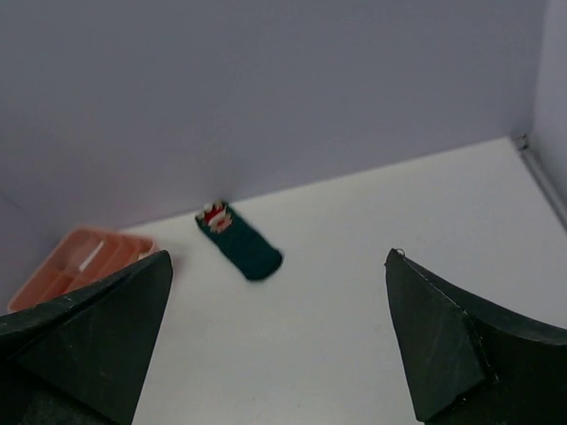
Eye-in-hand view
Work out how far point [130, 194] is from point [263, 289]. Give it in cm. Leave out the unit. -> 42.3
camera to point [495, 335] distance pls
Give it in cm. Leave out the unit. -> 7.1
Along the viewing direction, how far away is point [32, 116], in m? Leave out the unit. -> 0.738
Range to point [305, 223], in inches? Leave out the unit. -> 30.1
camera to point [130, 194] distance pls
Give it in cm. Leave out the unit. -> 89.1
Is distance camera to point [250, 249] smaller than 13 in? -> no
